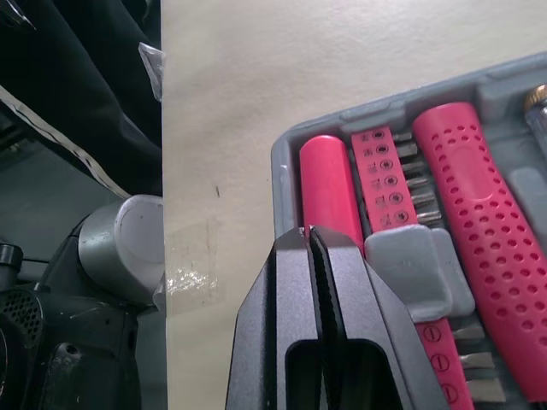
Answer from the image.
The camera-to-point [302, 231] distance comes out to 9.6 centimeters.
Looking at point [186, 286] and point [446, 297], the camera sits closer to point [446, 297].
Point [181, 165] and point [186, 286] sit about 7.5 centimeters from each other.
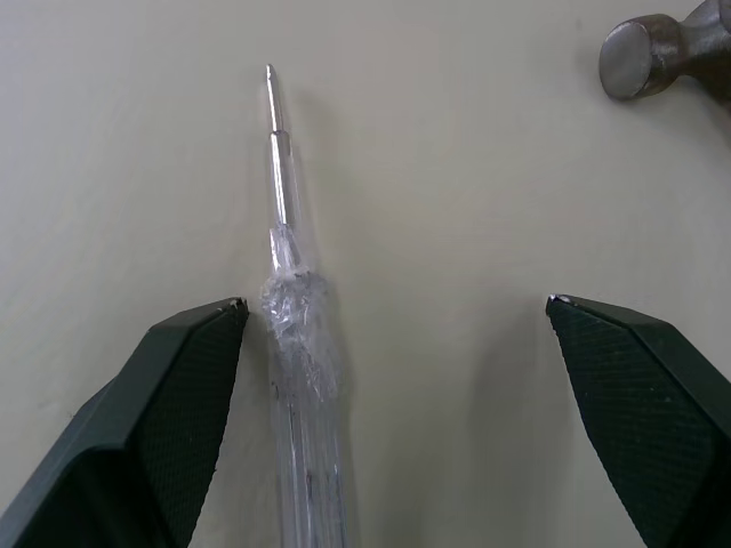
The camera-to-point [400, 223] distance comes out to 11.1 centimeters.
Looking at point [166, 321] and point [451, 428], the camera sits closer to point [166, 321].
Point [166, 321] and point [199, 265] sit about 2.8 centimeters from each other.
